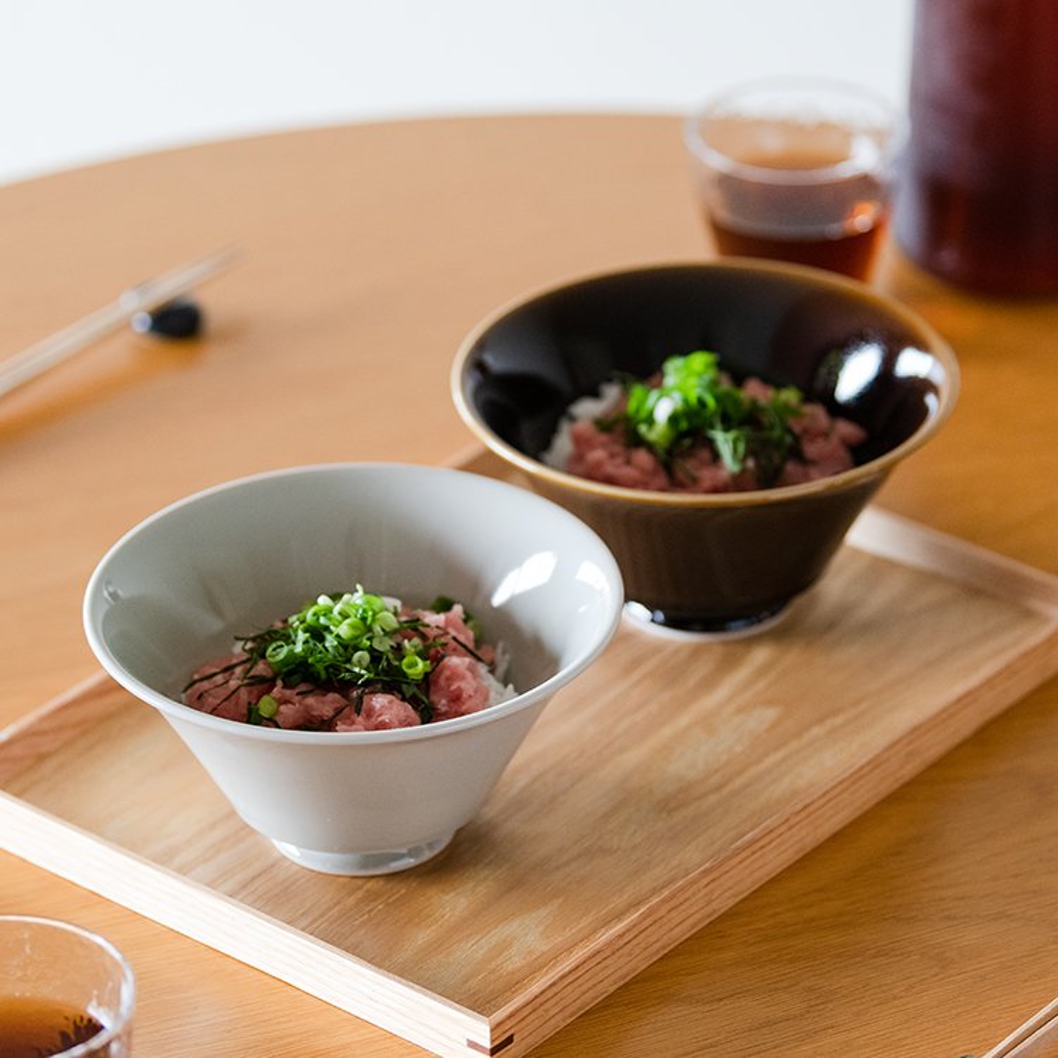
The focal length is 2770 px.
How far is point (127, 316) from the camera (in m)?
1.060
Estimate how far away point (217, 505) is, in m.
0.822
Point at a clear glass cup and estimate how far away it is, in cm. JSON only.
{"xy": [797, 171], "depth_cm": 108.4}
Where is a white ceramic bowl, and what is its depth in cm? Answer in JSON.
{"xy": [330, 552], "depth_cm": 83.7}
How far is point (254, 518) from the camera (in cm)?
82.8
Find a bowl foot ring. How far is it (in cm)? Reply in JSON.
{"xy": [363, 858], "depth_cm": 78.0}
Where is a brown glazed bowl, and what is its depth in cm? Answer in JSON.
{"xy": [748, 339], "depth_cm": 95.7}
